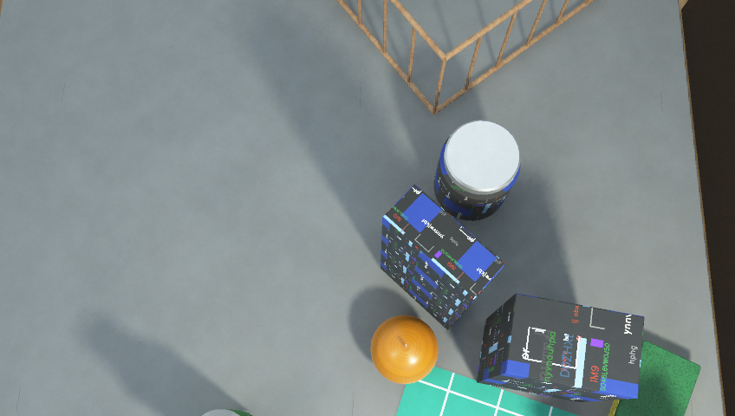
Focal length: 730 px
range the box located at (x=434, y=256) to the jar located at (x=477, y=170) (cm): 15.9
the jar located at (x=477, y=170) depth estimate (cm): 70.3
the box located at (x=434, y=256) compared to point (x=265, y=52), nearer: box located at (x=434, y=256)
